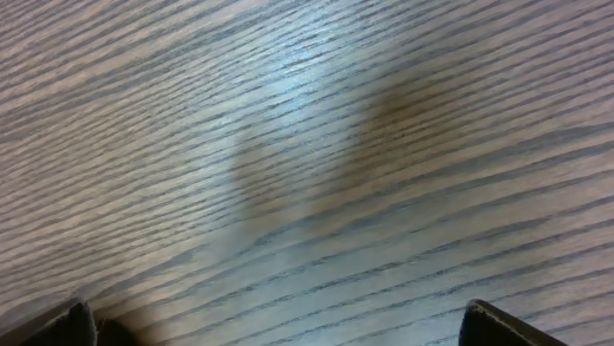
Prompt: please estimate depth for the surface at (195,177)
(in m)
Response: 0.169 m, roughly.

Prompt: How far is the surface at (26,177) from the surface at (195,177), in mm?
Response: I'd say 89 mm.

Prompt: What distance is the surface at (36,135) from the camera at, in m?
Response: The camera is 0.173 m from the surface at (36,135).

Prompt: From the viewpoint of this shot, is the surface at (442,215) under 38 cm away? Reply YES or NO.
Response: YES.

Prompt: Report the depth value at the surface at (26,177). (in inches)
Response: Depth: 7.0 in.

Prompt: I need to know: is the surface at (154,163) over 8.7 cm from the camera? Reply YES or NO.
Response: YES.

